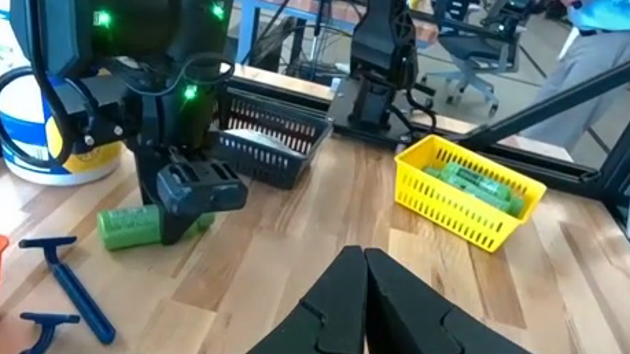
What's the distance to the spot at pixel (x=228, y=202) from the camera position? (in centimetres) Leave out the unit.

30.7

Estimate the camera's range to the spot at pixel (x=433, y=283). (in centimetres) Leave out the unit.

42.1

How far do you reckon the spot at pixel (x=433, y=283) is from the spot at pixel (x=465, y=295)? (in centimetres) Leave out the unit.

3.2

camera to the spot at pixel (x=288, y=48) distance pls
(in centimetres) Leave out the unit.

291.4

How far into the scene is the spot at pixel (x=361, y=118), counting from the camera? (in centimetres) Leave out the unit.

65.9

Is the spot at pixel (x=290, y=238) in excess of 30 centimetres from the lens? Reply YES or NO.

YES

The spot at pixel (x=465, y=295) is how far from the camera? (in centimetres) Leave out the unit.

41.4

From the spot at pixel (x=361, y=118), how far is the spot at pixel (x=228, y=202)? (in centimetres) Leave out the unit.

38.8

